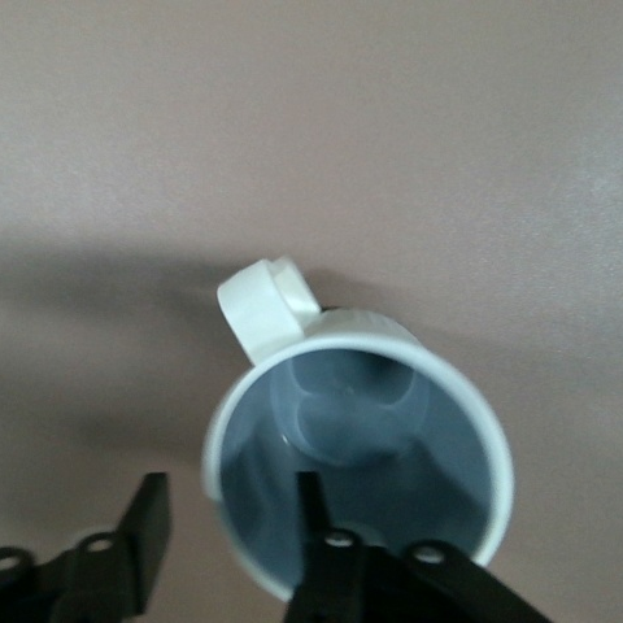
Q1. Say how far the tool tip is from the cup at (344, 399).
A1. The fingertips are 6.6 centimetres from the cup at (344, 399).

